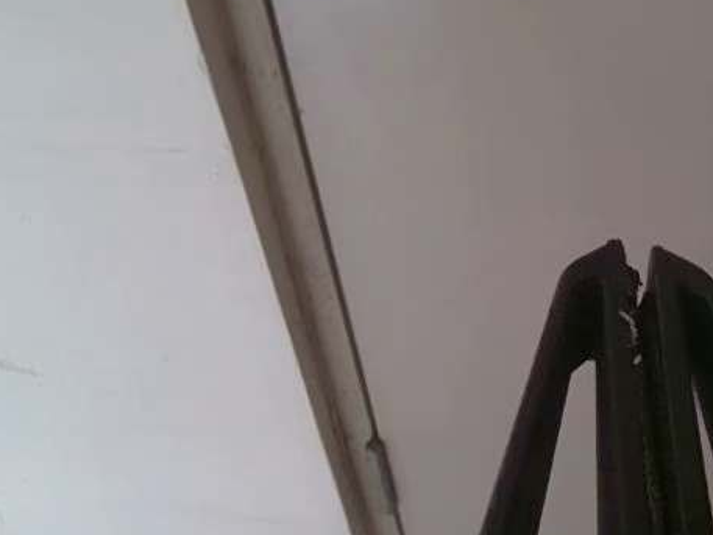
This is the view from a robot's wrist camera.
**Question:** Based on this photo, what's the distance between pixel (103, 418) and pixel (350, 284) in centimeters?
**Answer:** 25.0 cm.

**Question:** I'm wondering how far pixel (412, 158) is from pixel (173, 524). Use centimeters.
**Answer:** 46.8 cm.

**Question:** What's the range from the camera to pixel (89, 375) in centimeters?
**Answer:** 81.0 cm.

**Question:** distance camera pixel (412, 158)
Use centimeters.
**Answer:** 64.5 cm.

**Question:** For this image, determine the depth of pixel (103, 418). Use centimeters.
**Answer:** 84.7 cm.

